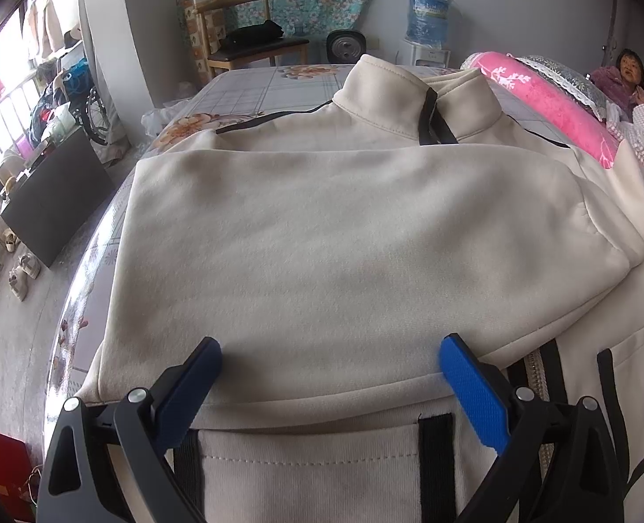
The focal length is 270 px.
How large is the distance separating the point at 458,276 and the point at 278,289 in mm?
89

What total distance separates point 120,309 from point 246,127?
19.3 centimetres

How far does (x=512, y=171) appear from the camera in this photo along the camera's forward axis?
0.16 meters

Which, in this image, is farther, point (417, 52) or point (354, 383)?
point (417, 52)

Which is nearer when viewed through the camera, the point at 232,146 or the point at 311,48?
the point at 232,146

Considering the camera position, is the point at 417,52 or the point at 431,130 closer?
the point at 431,130

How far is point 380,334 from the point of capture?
11.3cm

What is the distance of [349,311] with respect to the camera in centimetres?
12.1

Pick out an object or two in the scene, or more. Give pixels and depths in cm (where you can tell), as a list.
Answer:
- black-edged patch pocket [310, 490]: 7.7 cm
- grey floral checked sheet [258, 90]: 32.5 cm
- blue water-cooler bottle [427, 16]

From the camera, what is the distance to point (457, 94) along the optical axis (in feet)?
0.66

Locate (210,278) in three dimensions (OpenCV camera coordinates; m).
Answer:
(-0.056, 0.008, 0.127)

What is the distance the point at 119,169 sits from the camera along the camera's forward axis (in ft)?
3.73

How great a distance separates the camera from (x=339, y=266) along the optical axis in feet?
0.44

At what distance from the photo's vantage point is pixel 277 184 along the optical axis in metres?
0.17

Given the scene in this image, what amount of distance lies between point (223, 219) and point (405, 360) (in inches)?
4.79

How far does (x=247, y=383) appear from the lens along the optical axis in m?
0.10

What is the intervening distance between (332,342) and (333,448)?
1.79 inches

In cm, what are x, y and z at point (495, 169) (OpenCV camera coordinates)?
(12.6, -6.8, 16.0)
